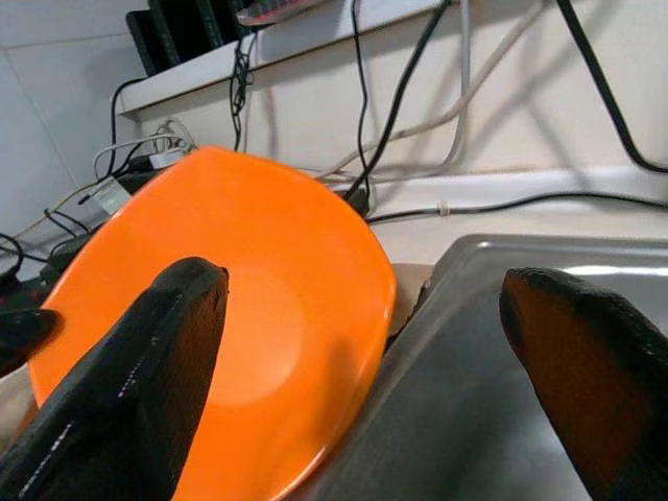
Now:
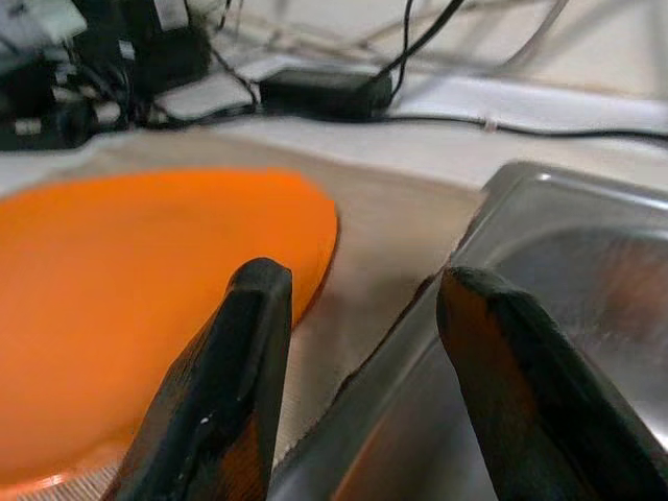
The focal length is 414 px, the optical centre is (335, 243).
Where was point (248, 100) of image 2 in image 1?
hidden
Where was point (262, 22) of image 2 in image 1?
hidden
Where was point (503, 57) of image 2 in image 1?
[441, 160]
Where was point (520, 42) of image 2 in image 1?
[450, 147]
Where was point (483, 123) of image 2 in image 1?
[439, 210]
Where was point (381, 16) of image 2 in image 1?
[346, 150]
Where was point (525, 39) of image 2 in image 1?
[453, 144]
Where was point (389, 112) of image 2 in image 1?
[369, 215]
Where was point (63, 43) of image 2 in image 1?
hidden
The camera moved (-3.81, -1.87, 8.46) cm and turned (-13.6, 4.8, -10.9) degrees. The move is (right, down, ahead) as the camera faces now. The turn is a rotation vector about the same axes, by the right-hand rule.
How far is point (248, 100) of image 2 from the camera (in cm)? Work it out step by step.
Same point in image 1: hidden, so can't triangulate
Depth by eye: about 47.2 cm
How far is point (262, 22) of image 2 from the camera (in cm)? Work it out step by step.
Same point in image 1: hidden, so can't triangulate
Depth by eye: about 48.8 cm
